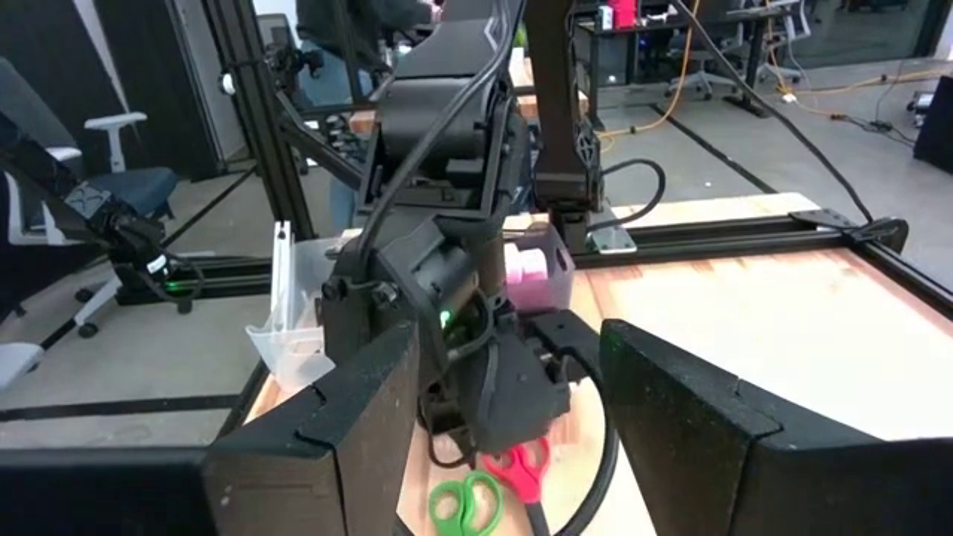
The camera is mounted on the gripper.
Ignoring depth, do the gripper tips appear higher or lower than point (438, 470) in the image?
higher
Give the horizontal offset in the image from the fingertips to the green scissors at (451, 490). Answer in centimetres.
2.8 left
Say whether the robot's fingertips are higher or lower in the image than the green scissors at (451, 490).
higher
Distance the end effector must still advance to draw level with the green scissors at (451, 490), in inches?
7.9
